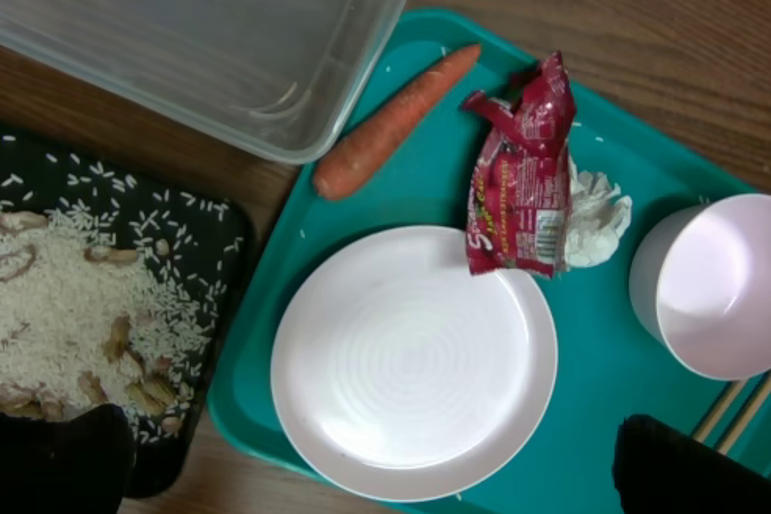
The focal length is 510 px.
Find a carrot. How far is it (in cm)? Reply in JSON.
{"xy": [358, 157], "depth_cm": 29.2}
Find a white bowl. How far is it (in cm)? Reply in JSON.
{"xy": [729, 260], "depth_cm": 36.2}
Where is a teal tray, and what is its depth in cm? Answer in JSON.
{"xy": [549, 494], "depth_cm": 38.0}
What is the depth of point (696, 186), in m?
0.354
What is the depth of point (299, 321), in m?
0.320
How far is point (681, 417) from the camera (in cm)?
38.4
